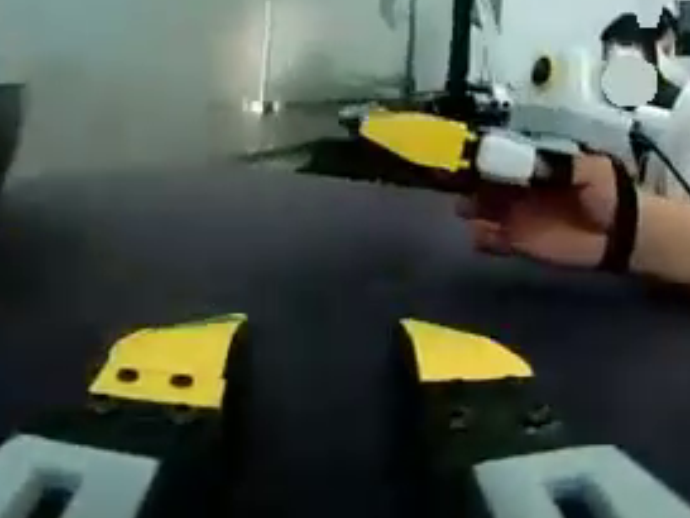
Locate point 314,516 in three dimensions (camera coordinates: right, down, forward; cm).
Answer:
(-0.8, 8.5, 16.0)

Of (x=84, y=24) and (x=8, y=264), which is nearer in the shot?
(x=8, y=264)

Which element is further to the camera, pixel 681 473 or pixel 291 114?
pixel 291 114

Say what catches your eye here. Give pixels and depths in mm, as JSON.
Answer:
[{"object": "dark table", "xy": [112, 276], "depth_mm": 326}]

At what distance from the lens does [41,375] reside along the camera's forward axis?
0.205m

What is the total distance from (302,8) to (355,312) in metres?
0.898

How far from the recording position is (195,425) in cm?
7.6

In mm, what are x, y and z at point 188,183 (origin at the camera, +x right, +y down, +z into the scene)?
(-192, -89, 632)

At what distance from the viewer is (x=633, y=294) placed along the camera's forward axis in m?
0.360

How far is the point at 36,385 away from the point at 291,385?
111 mm

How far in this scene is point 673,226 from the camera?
311 mm

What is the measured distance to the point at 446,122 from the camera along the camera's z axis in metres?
0.280

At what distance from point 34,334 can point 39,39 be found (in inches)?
15.88

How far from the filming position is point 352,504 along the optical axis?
0.167 meters

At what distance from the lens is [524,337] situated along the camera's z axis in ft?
0.980

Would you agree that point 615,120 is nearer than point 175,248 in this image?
Yes

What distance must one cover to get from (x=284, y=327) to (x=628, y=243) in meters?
0.228

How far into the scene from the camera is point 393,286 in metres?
0.370
